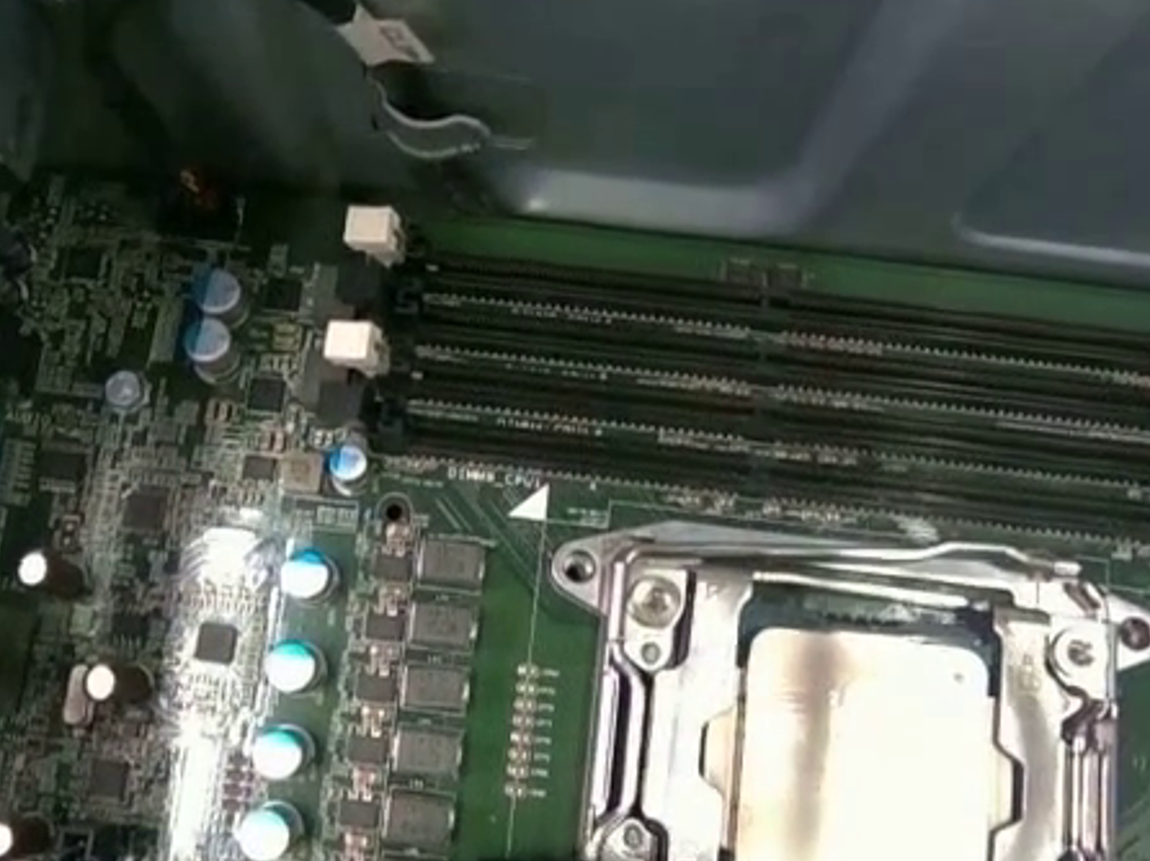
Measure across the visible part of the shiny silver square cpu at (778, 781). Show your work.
True span ≈ 8.4 cm
Edge pixels: (591, 781), (1115, 781)
Apparent span = 1115 - 591 = 524 px
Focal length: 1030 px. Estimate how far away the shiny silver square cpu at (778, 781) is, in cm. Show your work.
Depth = focal length × true span / apparent span = 1030 × 8.4 / 524 = 16.5 cm
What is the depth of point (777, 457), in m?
0.177
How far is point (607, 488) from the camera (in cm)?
17.7
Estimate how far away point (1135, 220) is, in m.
0.168
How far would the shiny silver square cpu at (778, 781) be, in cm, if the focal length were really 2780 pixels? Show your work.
Depth = focal length × true span / apparent span = 2780 × 8.4 / 524 = 44.6 cm
